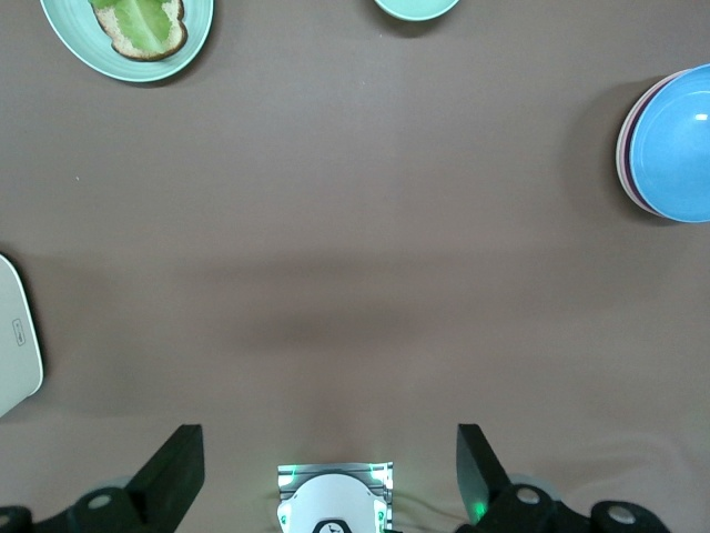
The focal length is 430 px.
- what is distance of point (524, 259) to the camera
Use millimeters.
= 643
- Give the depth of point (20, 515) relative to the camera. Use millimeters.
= 98
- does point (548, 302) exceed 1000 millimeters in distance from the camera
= Nope.
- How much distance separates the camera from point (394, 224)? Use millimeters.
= 618
